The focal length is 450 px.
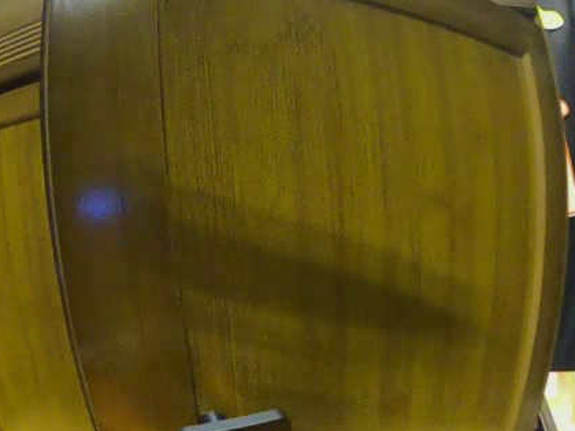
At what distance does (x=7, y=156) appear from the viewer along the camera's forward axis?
1.051ft

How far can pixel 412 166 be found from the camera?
8.00 inches

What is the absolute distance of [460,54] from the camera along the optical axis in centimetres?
21.0

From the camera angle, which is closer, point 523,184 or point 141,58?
point 141,58

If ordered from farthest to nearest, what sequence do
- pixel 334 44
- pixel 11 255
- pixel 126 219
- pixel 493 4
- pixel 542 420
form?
pixel 542 420
pixel 11 255
pixel 493 4
pixel 334 44
pixel 126 219

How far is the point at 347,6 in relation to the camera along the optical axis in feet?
0.584

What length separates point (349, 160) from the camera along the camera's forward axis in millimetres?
188

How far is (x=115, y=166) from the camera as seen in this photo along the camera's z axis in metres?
0.137

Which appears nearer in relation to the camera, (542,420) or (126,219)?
(126,219)

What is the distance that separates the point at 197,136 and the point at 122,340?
88mm

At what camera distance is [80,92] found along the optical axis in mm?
125

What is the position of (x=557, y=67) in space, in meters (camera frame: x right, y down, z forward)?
(0.686, -0.457, 0.907)

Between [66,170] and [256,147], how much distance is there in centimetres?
7.3

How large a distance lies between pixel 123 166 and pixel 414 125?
13.4 centimetres

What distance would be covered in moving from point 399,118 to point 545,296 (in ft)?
0.552

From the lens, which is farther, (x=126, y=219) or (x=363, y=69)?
(x=363, y=69)

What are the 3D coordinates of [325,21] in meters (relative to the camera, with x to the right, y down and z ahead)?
(0.018, -0.097, 0.174)

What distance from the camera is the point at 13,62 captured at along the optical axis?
12.24 inches

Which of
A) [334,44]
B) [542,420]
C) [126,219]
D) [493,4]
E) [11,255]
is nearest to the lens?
[126,219]

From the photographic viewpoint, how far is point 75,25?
4.78 inches

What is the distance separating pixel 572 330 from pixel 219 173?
3.496 feet

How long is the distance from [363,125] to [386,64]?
3.7 cm

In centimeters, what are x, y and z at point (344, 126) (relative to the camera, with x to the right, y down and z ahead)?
(2.5, -4.4, 18.5)
